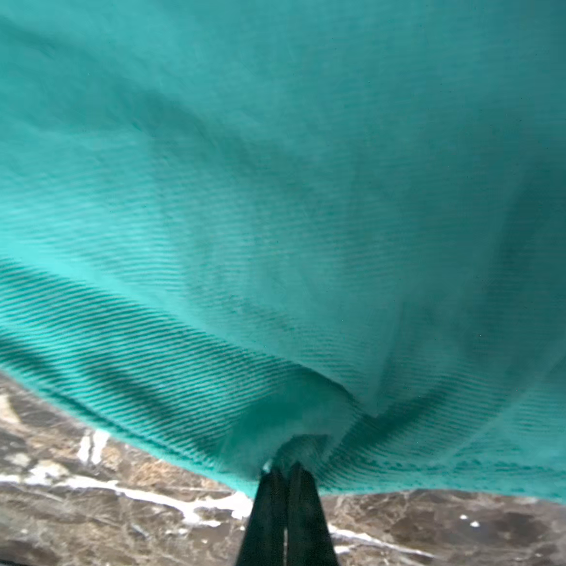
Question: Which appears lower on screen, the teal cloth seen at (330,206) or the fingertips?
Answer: the fingertips

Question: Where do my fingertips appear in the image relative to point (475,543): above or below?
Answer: above

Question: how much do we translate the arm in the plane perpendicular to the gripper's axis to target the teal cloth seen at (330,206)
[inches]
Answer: right by 0.4 inches; up by 2.8 inches

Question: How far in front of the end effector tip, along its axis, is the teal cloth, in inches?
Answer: 0.5 inches

